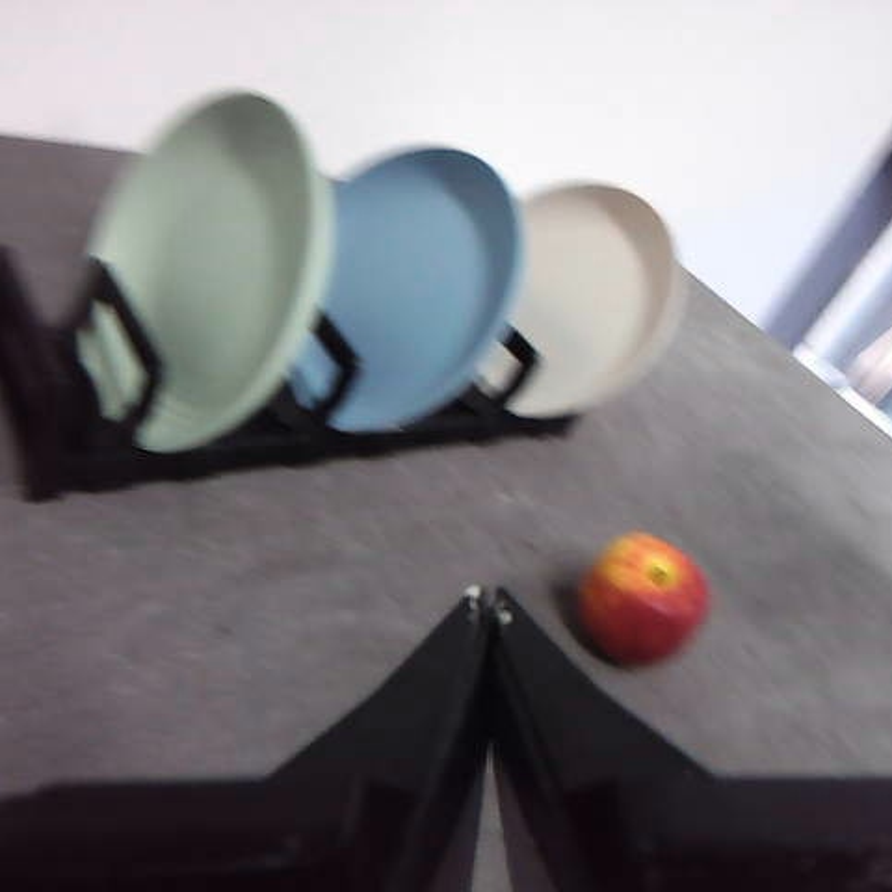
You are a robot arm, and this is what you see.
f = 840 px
Question: Suppose you stand behind the camera facing the same way. Which shoulder, right or left, is the apple closer to?
Answer: Right.

Question: Could a small leftward step, from the camera's view, help line the gripper up with the apple?
Answer: No.

Question: Would the rack seen at (75, 446) appear on the left or right if this photo were shown mirrored?
Answer: Right.

